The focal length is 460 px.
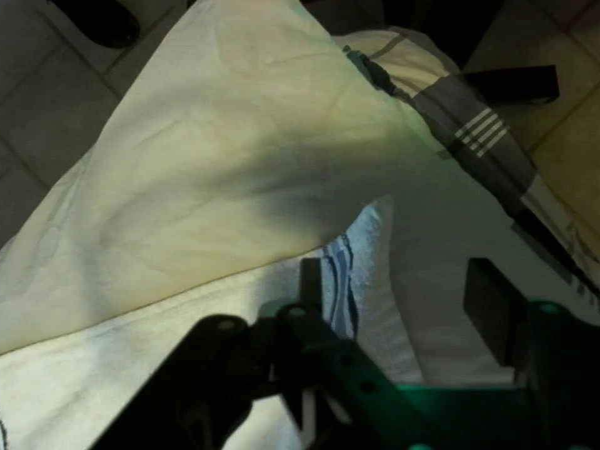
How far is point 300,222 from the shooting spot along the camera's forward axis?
0.243 meters

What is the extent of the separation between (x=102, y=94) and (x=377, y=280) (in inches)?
46.93

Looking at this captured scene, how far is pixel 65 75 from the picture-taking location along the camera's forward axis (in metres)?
1.232

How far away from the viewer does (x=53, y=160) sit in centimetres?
123.5

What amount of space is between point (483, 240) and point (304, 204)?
96mm

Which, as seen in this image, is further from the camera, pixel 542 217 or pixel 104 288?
pixel 542 217

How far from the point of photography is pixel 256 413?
9.36 inches

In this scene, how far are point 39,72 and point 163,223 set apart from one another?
123.4 centimetres

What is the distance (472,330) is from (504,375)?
2.6cm

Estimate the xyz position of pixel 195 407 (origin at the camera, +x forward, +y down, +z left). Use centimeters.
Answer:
(9.0, 3.6, 2.0)

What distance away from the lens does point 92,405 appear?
25.3 cm

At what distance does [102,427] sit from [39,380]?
0.155ft

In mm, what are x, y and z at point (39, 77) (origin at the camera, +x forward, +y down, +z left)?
(1242, -393, 690)

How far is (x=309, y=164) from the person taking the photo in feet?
0.808

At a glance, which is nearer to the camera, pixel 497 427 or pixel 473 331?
pixel 497 427

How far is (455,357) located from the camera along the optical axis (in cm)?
23.1

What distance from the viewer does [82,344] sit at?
0.844 ft

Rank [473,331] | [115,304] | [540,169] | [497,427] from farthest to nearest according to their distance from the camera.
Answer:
[540,169]
[115,304]
[473,331]
[497,427]

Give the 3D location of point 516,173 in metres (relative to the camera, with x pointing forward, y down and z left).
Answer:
(0.504, -0.057, -0.241)

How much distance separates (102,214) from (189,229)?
0.052m

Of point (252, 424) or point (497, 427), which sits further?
point (252, 424)

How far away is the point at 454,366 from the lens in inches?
9.07

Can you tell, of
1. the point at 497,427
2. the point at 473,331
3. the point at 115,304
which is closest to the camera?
the point at 497,427
